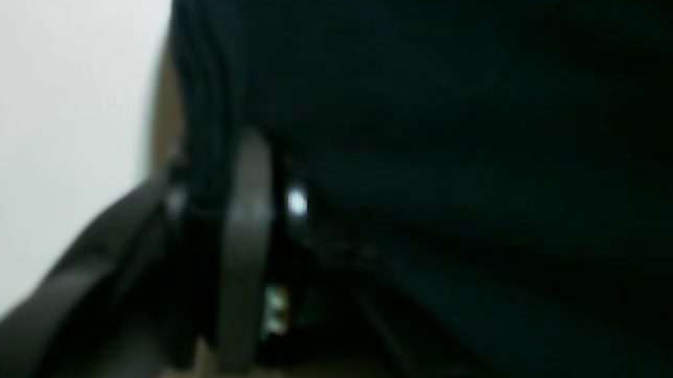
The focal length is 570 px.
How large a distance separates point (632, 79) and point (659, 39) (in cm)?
1.2

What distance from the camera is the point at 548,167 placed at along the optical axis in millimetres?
171

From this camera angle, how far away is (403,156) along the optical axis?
0.163m

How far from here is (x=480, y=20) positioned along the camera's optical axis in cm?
16.5

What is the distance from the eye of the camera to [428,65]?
0.163 meters

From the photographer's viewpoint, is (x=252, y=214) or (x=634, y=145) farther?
(x=634, y=145)

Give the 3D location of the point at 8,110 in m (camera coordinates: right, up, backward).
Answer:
(-0.090, 0.022, -0.143)

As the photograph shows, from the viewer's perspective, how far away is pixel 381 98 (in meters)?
0.160

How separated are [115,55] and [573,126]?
5.01 inches

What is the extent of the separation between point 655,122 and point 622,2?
3.4 centimetres

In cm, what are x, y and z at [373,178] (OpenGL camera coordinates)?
(0.9, 0.3, -16.0)

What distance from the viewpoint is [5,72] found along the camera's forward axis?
0.467ft

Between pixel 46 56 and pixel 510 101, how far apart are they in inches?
5.03

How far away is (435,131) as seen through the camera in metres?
0.165

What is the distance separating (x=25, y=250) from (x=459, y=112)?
126mm

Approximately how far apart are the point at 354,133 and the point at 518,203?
49 mm

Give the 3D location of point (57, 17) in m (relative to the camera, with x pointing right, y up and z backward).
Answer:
(-0.076, 0.047, -0.144)

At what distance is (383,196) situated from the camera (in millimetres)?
161

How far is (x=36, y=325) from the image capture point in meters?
0.063

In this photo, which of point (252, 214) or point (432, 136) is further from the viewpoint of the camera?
point (432, 136)

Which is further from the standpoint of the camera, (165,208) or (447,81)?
(447,81)
